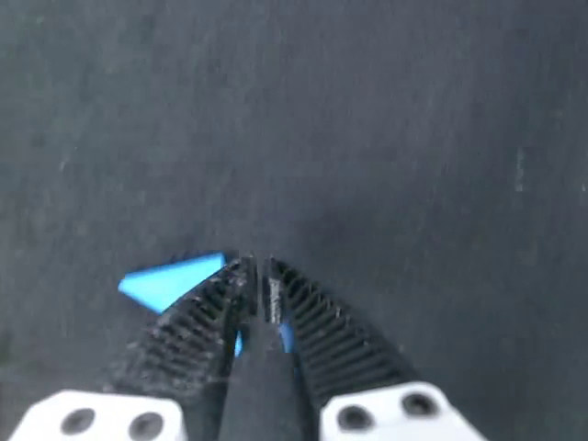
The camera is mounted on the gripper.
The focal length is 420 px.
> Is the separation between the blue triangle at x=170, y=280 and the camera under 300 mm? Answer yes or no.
yes
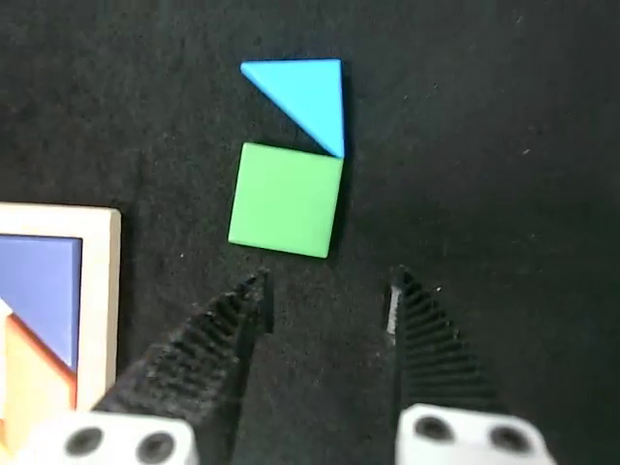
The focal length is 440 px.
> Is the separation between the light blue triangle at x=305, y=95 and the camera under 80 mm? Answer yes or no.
no
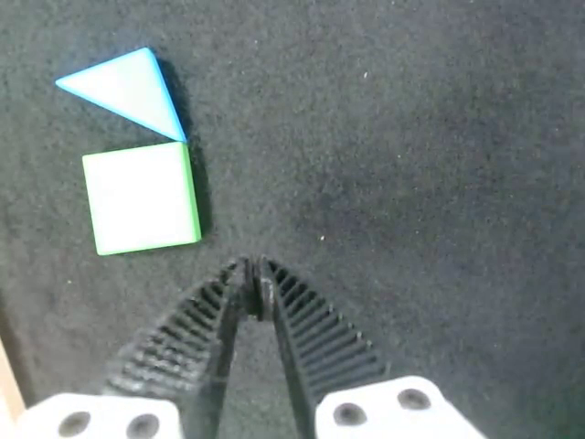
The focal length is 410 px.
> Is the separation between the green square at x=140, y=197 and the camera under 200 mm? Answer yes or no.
yes
